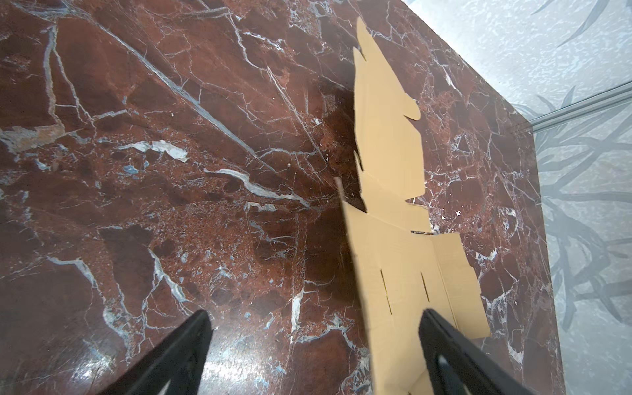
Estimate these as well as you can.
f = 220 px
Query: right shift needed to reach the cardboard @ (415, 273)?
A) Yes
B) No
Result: A
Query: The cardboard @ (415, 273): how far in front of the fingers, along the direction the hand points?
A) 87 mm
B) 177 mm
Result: B
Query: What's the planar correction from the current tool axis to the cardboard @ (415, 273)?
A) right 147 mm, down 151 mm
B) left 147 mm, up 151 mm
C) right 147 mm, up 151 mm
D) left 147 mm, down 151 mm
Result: A
